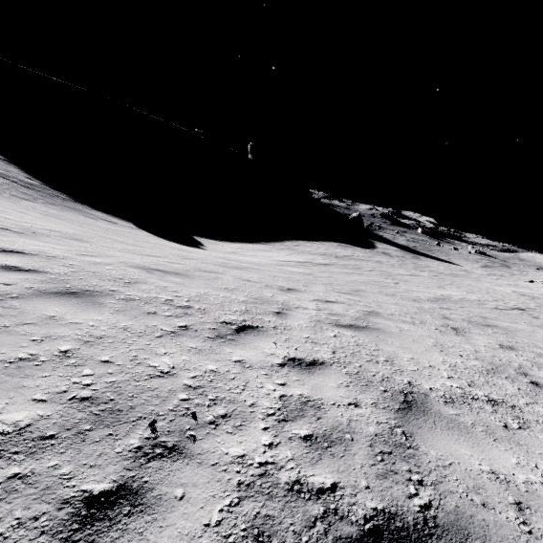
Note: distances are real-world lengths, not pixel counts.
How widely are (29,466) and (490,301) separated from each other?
1868cm

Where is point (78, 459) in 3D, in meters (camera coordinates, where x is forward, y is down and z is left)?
(1.67, 0.98, 1.01)

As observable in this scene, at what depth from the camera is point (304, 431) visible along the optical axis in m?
2.33

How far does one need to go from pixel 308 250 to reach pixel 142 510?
3403 centimetres

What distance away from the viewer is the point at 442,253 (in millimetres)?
61892

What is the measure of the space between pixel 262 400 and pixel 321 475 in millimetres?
791

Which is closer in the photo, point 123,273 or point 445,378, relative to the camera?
point 445,378

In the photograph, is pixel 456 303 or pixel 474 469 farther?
pixel 456 303

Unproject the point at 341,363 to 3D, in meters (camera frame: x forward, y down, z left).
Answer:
(3.75, 1.12, -0.86)

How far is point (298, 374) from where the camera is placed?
3224 millimetres

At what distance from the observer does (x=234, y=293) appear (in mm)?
6088

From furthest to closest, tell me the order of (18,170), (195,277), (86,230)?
(18,170)
(86,230)
(195,277)

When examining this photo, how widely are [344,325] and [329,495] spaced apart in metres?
3.90

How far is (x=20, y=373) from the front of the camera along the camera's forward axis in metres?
2.20

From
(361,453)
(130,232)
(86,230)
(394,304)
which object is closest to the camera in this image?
(361,453)

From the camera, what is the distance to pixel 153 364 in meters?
2.73

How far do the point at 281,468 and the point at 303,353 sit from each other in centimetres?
191

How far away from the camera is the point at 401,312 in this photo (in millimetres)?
8216

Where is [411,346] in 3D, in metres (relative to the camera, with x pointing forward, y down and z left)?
(5.15, 1.26, -2.36)

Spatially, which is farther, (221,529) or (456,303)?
(456,303)

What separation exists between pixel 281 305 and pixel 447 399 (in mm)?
3295

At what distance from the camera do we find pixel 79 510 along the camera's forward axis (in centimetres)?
143

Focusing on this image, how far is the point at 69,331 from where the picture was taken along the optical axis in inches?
116
